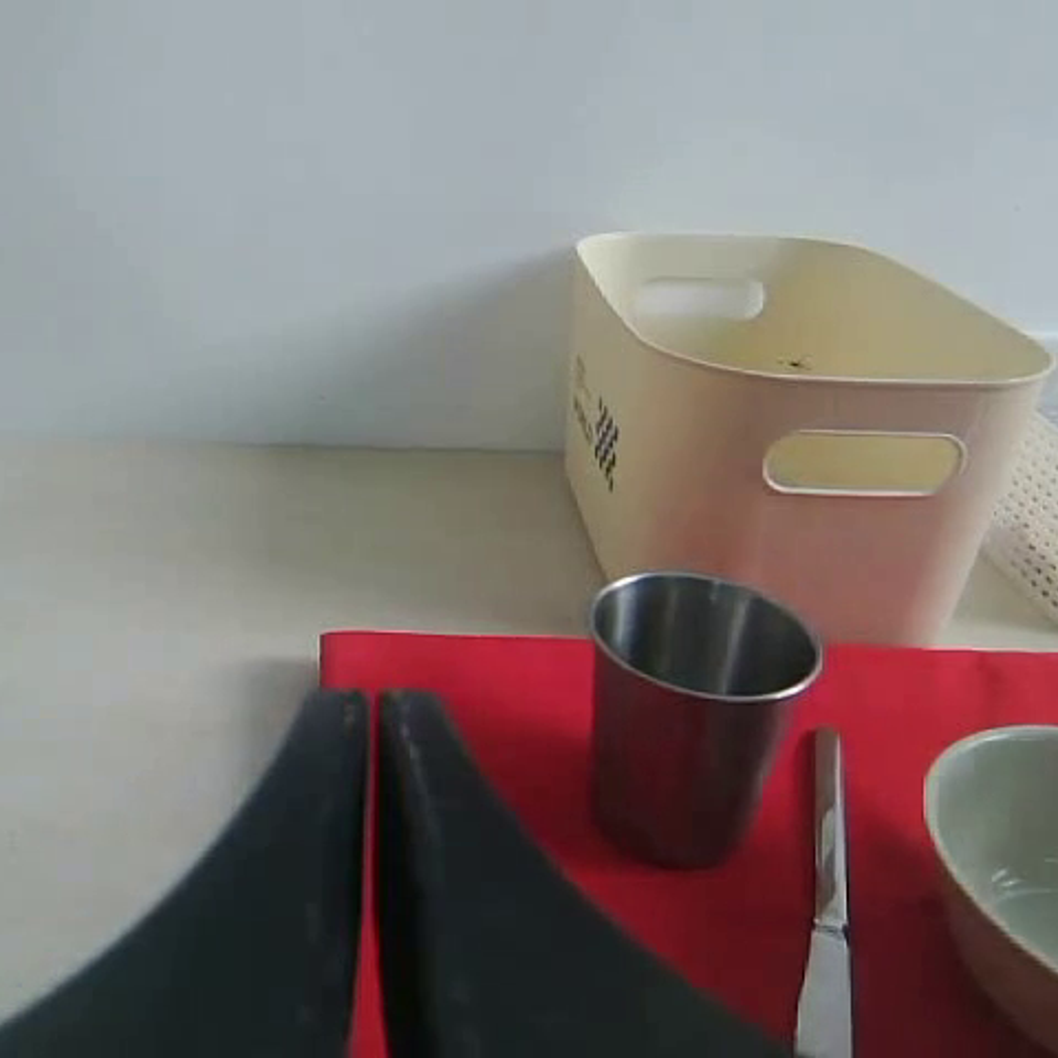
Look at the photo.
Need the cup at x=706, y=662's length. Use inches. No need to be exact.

4 inches or so.

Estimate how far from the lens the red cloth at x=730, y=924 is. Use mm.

Looks like 358 millimeters.

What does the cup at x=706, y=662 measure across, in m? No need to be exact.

Around 0.06 meters across.

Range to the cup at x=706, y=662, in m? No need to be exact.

It's about 0.42 meters away.

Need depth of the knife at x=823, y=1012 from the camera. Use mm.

Estimated at 322 millimeters.

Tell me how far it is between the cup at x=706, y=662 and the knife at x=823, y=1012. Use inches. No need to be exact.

5 inches

